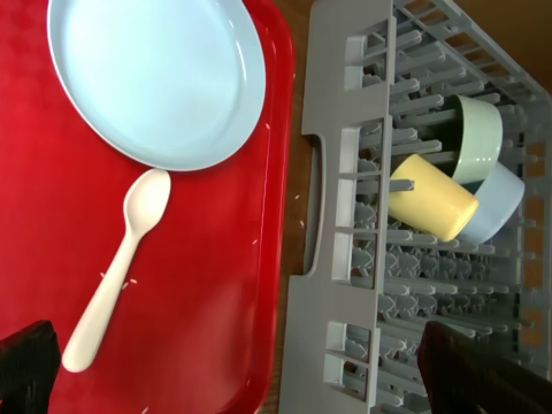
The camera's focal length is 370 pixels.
How much extra depth does the spot at pixel 390,201 have over the spot at pixel 185,146 in cm? Roughly is fine. Answer in JSON. Answer: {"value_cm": 10}
What depth would a depth sensor at the camera report for the spot at pixel 418,60 in cm? Roughly is fine. Answer in JSON. Answer: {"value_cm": 44}
Report the point-to-point distance between the spot at pixel 467,242 and the spot at pixel 390,201. Report lengths in cm. Roughly is fine. Answer in JSON. Answer: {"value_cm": 19}
From where this photo was taken, how far away is the spot at pixel 467,242 in cm? Roughly is fine. Answer in JSON. Answer: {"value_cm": 53}
